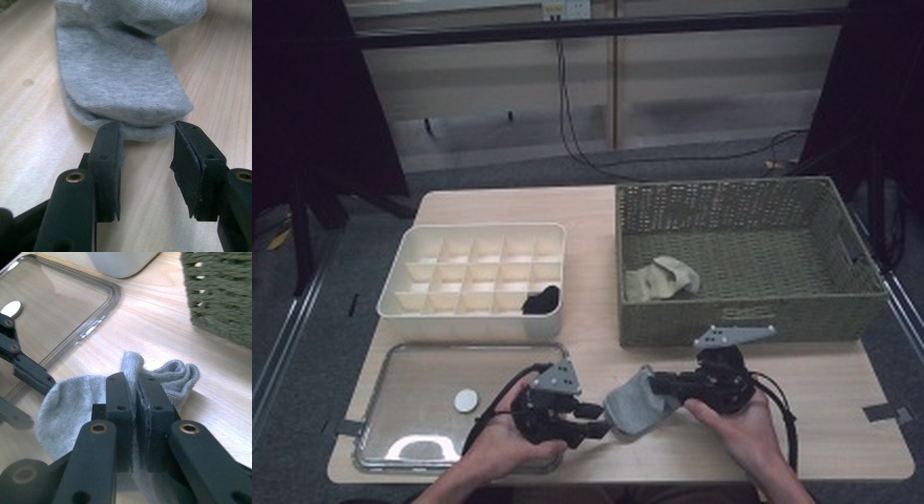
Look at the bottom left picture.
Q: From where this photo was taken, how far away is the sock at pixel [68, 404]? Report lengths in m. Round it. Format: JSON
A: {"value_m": 0.16}
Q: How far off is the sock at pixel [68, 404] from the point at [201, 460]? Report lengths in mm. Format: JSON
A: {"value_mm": 121}
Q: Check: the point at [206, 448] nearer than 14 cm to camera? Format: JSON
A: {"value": true}
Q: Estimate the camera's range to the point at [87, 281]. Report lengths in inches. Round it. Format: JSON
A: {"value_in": 11}
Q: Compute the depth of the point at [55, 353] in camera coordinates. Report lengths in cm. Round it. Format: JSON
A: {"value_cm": 23}
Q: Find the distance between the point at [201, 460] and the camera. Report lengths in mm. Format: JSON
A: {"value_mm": 58}
